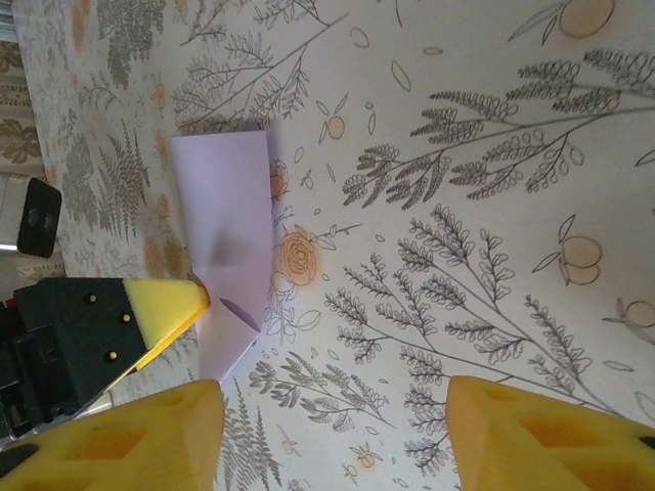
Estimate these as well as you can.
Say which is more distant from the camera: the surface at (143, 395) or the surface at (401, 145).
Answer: the surface at (143, 395)
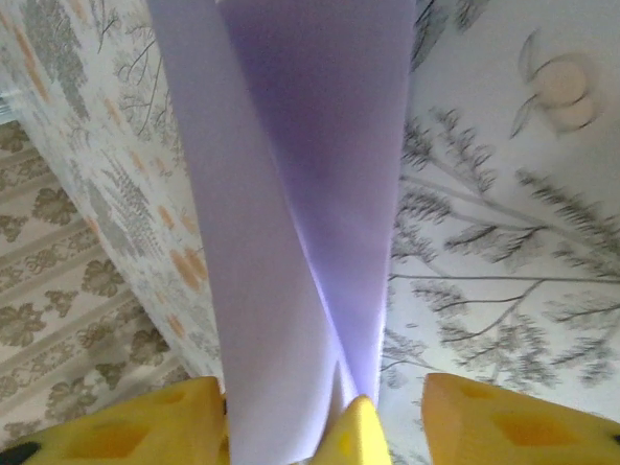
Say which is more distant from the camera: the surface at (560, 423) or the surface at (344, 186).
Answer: the surface at (344, 186)
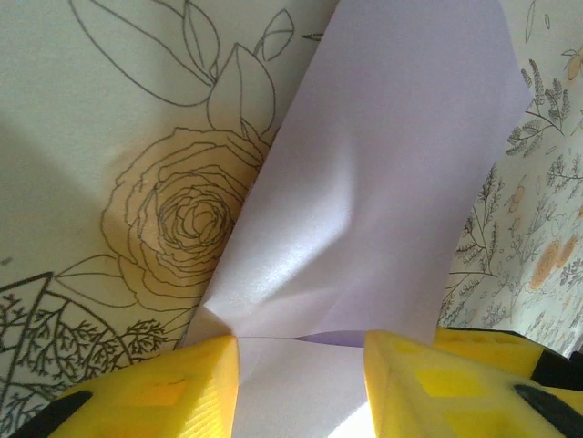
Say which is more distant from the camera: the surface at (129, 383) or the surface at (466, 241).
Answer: the surface at (466, 241)
